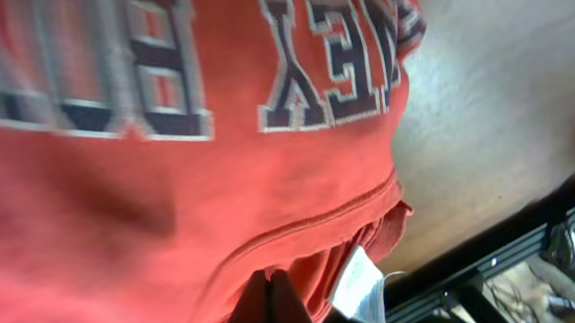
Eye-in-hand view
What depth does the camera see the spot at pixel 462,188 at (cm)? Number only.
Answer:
29.3
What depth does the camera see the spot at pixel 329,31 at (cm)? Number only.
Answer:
10.9
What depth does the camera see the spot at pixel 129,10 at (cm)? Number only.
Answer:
8.1
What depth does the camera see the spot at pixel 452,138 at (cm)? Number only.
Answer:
25.3
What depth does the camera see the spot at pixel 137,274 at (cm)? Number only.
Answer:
10.0
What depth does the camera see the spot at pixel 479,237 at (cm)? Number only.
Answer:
35.7
